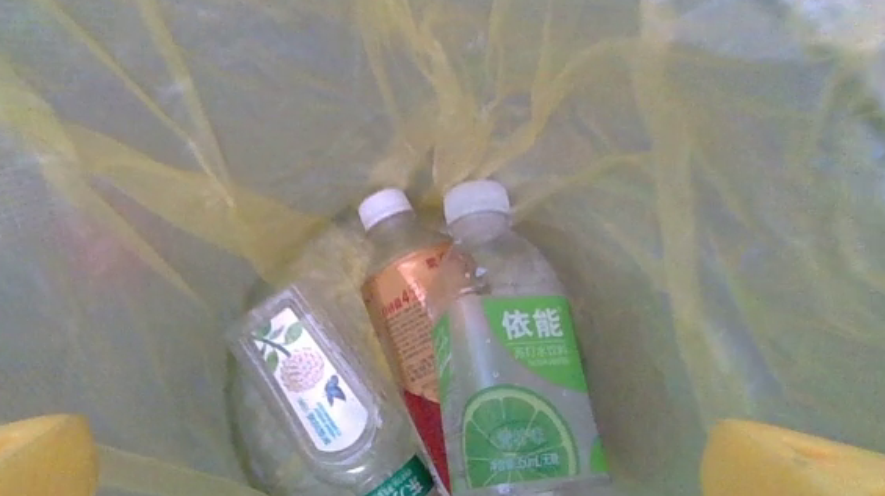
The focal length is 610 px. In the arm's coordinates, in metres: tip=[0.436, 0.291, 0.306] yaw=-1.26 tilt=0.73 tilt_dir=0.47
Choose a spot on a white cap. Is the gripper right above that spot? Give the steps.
White cap: pixel (486, 196)
Going straight down, the gripper lands at: (454, 405)
Offset right in the image ~ 0.017 m
Offset up in the image ~ 0.098 m
Image right, in the arm's axes = (cos(yaw), sin(yaw)) = (cos(-1.26), sin(-1.26)) = (0.306, -0.952)
Image up, in the arm's axes = (-sin(yaw), cos(yaw)) = (0.952, 0.306)
Move = offset right * image right + offset up * image up = 0.017 * (0.306, -0.952) + 0.098 * (0.952, 0.306) = (0.098, 0.014) m
Target = tip + move = (0.436, 0.291) + (0.098, 0.014) = (0.534, 0.305) m
Length of the move = sqrt(0.098**2 + 0.014**2) = 0.099 m
Lined up (within 0.02 m)? 0.099 >= 0.02, so no
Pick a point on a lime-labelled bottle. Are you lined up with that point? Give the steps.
Lime-labelled bottle: pixel (523, 446)
Going straight down, the gripper lands at: (454, 405)
Offset right in the image ~ 0.027 m
Offset up in the image ~ -0.015 m
Image right, in the arm's axes = (cos(yaw), sin(yaw)) = (cos(-1.26), sin(-1.26)) = (0.306, -0.952)
Image up, in the arm's axes = (-sin(yaw), cos(yaw)) = (0.952, 0.306)
Move = offset right * image right + offset up * image up = 0.027 * (0.306, -0.952) + (-0.015) * (0.952, 0.306) = (-0.006, -0.030) m
Target = tip + move = (0.436, 0.291) + (-0.006, -0.030) = (0.430, 0.261) m
Length of the move = sqrt((-0.006)**2 + (-0.030)**2) = 0.031 m
Lined up (within 0.02 m)? 0.031 >= 0.02, so no
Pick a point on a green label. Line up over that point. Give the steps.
Green label: pixel (409, 485)
Going straight down, the gripper lands at: (454, 405)
Offset right in the image ~ -0.028 m
Offset up in the image ~ -0.042 m
Image right, in the arm's axes = (cos(yaw), sin(yaw)) = (cos(-1.26), sin(-1.26)) = (0.306, -0.952)
Image up, in the arm's axes = (-sin(yaw), cos(yaw)) = (0.952, 0.306)
Move = offset right * image right + offset up * image up = -0.028 * (0.306, -0.952) + (-0.042) * (0.952, 0.306) = (-0.049, 0.014) m
Target = tip + move = (0.436, 0.291) + (-0.049, 0.014) = (0.387, 0.305) m
Length of the move = sqrt((-0.049)**2 + 0.014**2) = 0.051 m
Lined up to begin with (within 0.02 m)? 0.051 >= 0.02, so no
